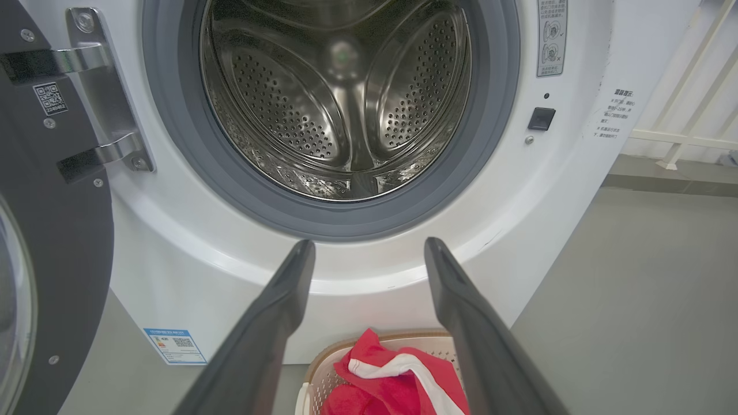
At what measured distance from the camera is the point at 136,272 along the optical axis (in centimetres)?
33.1

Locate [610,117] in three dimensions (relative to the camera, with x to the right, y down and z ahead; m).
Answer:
(0.228, -0.078, 0.256)

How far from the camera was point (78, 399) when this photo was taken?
1.379 ft

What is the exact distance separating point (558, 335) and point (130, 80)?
0.787 m

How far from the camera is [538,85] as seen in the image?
252mm

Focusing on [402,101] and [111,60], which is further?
[402,101]

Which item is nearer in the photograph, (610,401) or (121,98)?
(121,98)

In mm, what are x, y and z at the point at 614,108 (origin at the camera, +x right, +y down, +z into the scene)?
(227, -85, 251)

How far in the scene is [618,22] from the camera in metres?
0.213

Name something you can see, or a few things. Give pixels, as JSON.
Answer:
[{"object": "drum", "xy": [346, 104]}]

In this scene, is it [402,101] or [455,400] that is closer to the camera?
[455,400]

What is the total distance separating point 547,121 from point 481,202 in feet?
0.344

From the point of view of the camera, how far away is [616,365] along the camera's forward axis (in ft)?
1.719

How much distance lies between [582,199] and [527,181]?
0.216 feet

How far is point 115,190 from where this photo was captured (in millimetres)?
269

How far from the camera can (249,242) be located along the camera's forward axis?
13.15 inches

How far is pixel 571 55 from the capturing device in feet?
0.776

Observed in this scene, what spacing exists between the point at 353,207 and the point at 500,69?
21.7cm
